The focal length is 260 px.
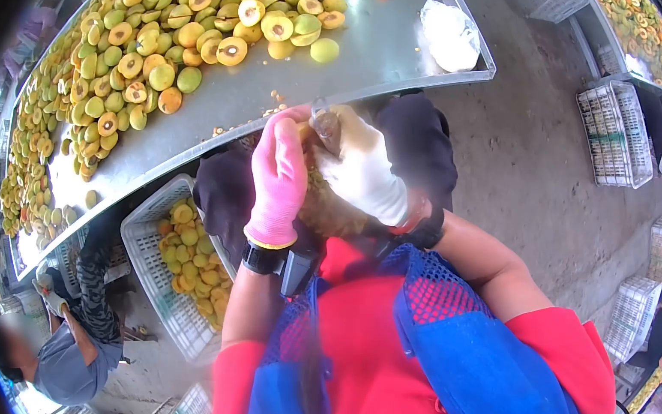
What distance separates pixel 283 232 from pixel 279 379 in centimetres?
16.0

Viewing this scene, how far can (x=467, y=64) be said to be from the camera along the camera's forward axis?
448 millimetres

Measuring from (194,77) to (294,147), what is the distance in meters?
0.449

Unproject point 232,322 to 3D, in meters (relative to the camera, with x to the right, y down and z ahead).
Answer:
(-0.144, 0.158, 0.326)

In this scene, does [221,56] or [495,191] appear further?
[495,191]

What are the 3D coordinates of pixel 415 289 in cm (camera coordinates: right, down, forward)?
(7.6, 7.5, 22.1)

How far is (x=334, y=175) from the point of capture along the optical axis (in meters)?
0.278

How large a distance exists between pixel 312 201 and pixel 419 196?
520mm

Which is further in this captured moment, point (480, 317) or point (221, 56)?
point (221, 56)

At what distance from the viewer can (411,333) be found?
189 mm

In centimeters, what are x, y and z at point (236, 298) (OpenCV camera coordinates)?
(-13.0, 12.0, 32.3)

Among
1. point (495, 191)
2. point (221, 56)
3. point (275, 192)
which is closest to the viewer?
point (275, 192)

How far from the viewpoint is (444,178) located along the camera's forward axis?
414 millimetres

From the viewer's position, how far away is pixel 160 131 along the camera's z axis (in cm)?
54.2

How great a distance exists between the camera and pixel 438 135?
41.7cm

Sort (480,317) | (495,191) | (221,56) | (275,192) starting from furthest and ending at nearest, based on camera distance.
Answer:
1. (495,191)
2. (221,56)
3. (275,192)
4. (480,317)

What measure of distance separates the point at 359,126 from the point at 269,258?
7.12 inches

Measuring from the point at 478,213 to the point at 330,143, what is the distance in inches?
32.44

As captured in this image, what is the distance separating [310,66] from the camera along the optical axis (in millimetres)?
500

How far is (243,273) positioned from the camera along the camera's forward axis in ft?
1.050

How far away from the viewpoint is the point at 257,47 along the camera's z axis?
1.642 ft

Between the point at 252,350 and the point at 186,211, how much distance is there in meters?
0.707

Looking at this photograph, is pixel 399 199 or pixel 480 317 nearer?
pixel 480 317
